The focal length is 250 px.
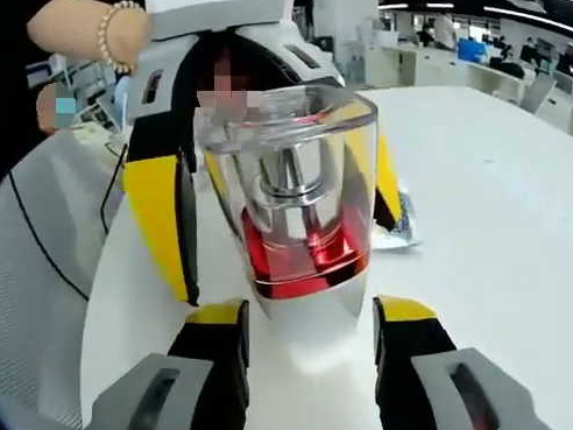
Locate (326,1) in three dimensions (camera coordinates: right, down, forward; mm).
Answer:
(600, -3706, 3084)

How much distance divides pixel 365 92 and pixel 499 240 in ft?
2.04

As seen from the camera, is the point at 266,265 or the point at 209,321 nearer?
the point at 266,265

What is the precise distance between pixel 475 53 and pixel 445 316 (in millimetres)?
2700

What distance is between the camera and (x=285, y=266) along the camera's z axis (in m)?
0.07

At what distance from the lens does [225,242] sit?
262 mm

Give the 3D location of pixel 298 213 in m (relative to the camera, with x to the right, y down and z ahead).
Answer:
(0.003, 0.000, 0.062)

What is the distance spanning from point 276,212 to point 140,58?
118 mm

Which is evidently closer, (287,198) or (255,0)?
(287,198)

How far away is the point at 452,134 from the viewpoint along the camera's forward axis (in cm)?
39.0

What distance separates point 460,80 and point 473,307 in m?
2.58

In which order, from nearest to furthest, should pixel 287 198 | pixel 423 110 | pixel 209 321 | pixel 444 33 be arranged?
pixel 287 198
pixel 209 321
pixel 423 110
pixel 444 33

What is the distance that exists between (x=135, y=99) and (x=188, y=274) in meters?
0.08

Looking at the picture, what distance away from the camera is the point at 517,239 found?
184 millimetres

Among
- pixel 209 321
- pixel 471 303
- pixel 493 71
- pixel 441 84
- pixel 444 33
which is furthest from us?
pixel 444 33

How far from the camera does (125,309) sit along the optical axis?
0.673ft

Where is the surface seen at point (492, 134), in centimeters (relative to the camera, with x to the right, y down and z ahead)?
(44.0, -16.5, 37.4)

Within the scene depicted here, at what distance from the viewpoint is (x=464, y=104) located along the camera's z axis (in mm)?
537

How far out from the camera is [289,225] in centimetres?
6.3

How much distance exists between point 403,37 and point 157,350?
440.9cm

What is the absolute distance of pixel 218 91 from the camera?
0.443 feet

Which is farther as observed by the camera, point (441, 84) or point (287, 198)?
point (441, 84)

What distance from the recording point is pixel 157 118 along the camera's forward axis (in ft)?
0.28
